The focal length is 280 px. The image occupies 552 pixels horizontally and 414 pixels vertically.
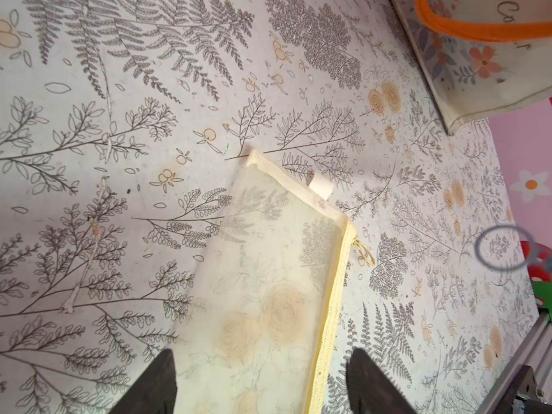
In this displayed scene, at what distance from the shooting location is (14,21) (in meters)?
0.128

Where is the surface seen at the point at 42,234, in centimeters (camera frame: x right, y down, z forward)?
(-10.6, 1.2, 12.1)

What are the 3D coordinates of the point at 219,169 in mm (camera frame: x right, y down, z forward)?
(-38, -23, 180)

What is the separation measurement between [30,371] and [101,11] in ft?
0.570

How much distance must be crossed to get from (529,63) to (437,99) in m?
0.104

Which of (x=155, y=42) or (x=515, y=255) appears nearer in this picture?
(x=155, y=42)

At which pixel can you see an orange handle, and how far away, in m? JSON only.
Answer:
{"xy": [521, 27], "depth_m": 0.267}

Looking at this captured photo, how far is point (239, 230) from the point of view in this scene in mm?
180

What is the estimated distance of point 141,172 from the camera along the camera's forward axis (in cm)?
15.1

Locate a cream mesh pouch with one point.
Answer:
(266, 287)

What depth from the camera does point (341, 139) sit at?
264 mm

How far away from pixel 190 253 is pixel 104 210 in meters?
0.049

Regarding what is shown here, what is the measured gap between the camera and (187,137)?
171mm

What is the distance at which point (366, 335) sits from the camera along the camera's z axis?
0.778ft

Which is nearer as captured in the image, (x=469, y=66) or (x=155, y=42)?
(x=155, y=42)

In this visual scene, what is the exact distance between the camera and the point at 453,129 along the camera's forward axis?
1.375ft

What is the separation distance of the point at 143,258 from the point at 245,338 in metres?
0.076

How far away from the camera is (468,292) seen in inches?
14.46

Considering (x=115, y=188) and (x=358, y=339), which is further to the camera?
(x=358, y=339)
